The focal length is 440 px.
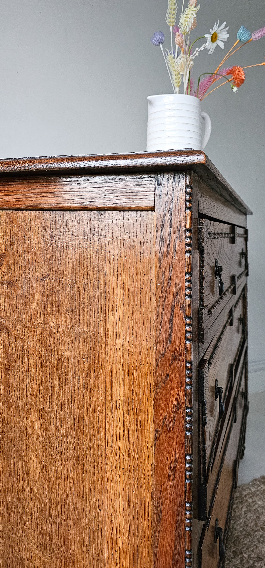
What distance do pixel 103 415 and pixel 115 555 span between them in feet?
0.70

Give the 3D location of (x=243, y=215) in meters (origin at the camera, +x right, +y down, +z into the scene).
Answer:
(0.47, -0.29, 1.84)

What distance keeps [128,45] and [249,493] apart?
1858mm

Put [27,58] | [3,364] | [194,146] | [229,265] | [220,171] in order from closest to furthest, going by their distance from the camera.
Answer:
[3,364] < [194,146] < [229,265] < [27,58] < [220,171]

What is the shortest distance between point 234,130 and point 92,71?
1.21 meters

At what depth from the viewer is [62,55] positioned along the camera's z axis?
158cm

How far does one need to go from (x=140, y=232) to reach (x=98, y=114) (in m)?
1.27

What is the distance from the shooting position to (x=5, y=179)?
2.32ft

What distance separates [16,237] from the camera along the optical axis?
2.31 ft

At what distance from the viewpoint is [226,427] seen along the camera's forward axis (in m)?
1.19

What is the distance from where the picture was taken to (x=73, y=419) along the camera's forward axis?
68 cm

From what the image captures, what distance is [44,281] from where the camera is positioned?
0.69 m

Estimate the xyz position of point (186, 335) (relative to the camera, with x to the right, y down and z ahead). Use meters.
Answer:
(0.07, 0.07, 0.60)

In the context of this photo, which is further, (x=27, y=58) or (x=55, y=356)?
(x=27, y=58)

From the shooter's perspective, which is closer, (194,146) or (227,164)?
(194,146)

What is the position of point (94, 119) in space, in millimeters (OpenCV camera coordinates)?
(-147, -641, 1719)

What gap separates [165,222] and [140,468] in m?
0.36

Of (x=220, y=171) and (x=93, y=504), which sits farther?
(x=220, y=171)

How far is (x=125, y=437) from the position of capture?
0.65 meters

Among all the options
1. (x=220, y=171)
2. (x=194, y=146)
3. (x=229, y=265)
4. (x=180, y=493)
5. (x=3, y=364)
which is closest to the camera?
(x=180, y=493)

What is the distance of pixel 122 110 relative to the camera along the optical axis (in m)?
1.83

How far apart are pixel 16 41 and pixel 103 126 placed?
0.45 meters

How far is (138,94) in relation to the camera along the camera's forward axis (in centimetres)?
191
